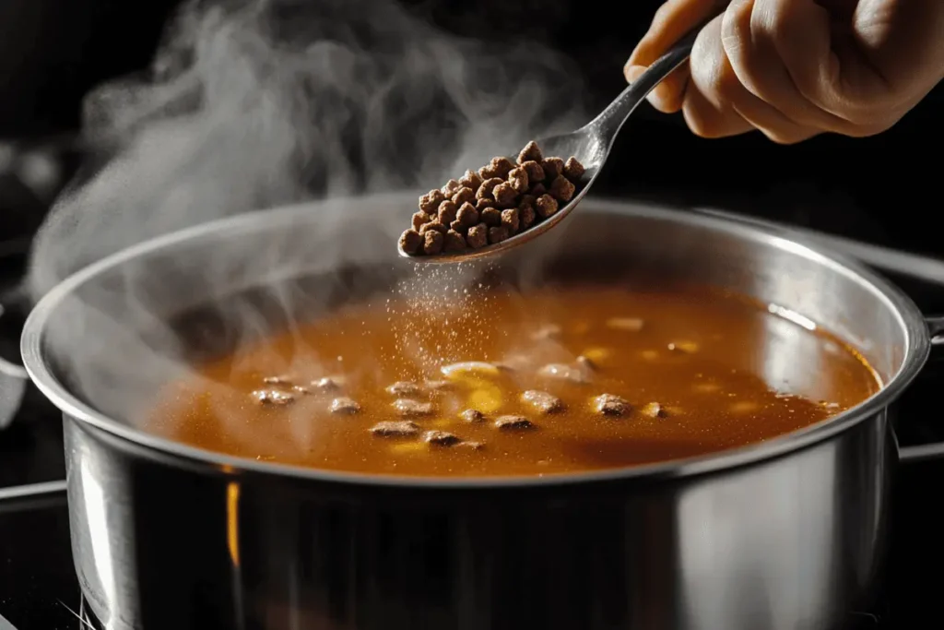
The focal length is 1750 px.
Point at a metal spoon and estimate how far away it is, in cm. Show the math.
Location: (582, 150)
Edges: (415, 261), (698, 31)
Apparent size = √((698 − 415)² + (261 − 31)²) = 365 px
Physical size ≈ 12.3 cm
Distance from the camera = focal length × physical size / apparent size = 1750 × 12.3 / 365 = 59.0 cm
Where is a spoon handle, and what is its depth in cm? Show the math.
Location: (641, 89)
Edges: (596, 134), (701, 27)
Apparent size = √((701 − 596)² + (134 − 27)²) = 150 px
Physical size ≈ 5.0 cm
Distance from the camera = focal length × physical size / apparent size = 1750 × 5.0 / 150 = 58.3 cm
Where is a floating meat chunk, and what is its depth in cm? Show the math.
Location: (468, 368)
Edges: (439, 369), (498, 368)
Apparent size = √((498 − 439)² + (369 − 368)²) = 59 px
Physical size ≈ 2.0 cm
Distance from the camera = focal length × physical size / apparent size = 1750 × 2.0 / 59 = 59.3 cm
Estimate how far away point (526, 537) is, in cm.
44.4
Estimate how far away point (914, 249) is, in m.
0.739
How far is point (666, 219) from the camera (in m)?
0.663
